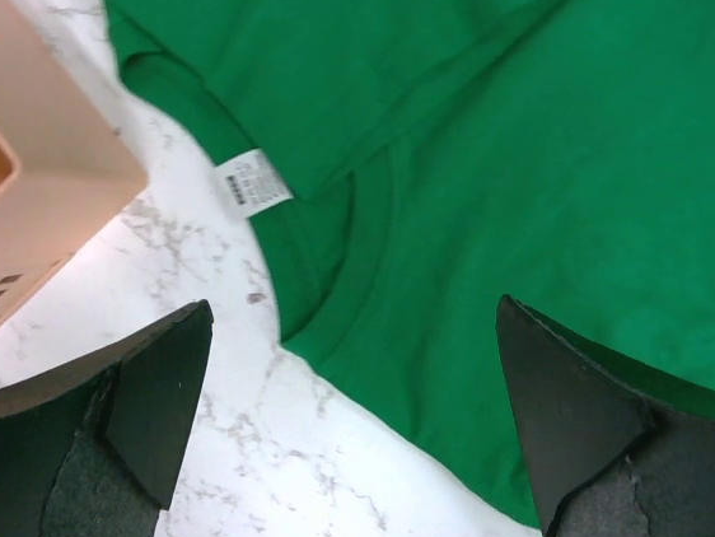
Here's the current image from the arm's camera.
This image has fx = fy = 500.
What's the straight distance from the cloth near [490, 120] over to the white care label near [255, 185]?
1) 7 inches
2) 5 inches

2) 5 inches

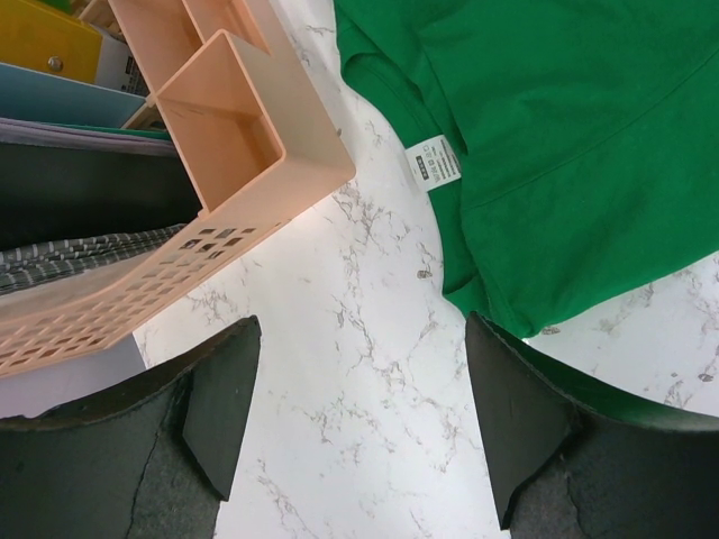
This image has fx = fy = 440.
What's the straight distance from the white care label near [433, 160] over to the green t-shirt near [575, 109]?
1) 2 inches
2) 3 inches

2) 3 inches

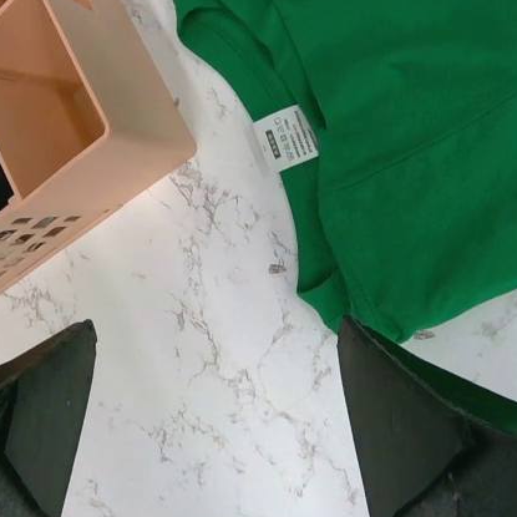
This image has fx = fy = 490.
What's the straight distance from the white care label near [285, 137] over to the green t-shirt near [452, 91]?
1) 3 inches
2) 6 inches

1) 3 inches

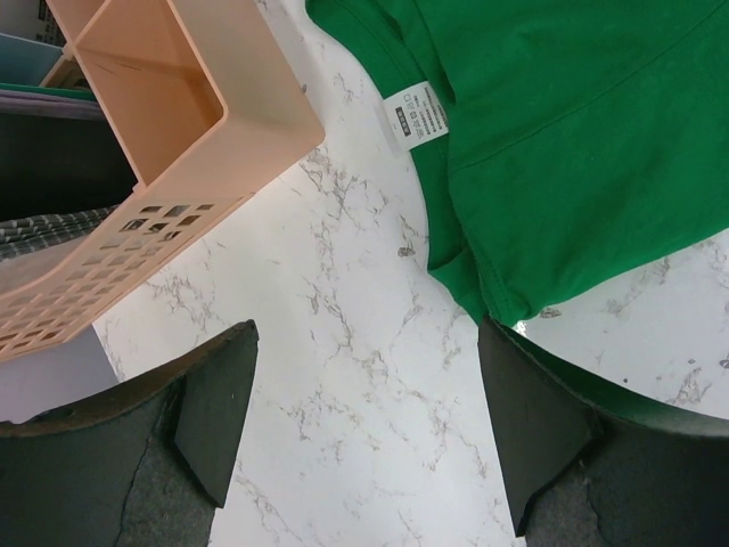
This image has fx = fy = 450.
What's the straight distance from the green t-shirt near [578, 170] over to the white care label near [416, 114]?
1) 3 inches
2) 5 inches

1) 3 inches

